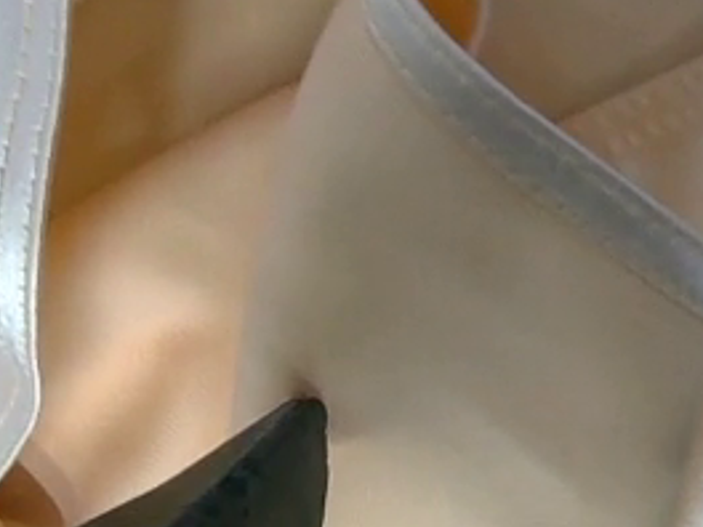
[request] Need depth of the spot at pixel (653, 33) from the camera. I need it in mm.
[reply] 139 mm
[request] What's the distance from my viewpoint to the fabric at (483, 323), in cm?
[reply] 14.0 cm
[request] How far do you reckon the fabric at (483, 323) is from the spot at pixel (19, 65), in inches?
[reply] 2.7 in
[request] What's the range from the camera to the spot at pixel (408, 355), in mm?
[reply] 146 mm
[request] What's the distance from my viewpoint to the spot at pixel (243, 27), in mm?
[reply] 163 mm
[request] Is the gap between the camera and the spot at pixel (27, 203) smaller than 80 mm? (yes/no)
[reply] No
